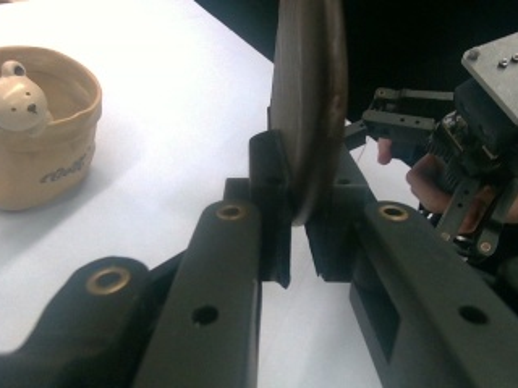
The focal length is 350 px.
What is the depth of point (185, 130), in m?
0.360
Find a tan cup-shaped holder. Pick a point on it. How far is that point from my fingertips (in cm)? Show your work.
Where the fingertips would meet: at (284, 178), depth ≈ 10.8 cm
Tan cup-shaped holder: at (16, 168), depth ≈ 20.6 cm
Ahead = object depth - fingertip depth = 20.6 - 10.8 = 9.8 cm
Right of the fingertips ≈ -15.3 cm
Down from the fingertips ≈ -1.0 cm
Total distance = √(ahead² + right² + down²) = √(9.8² + (-15.3)² + (-1.0)²) = 18.2 cm
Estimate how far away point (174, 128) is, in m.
0.353
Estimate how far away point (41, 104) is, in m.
0.178
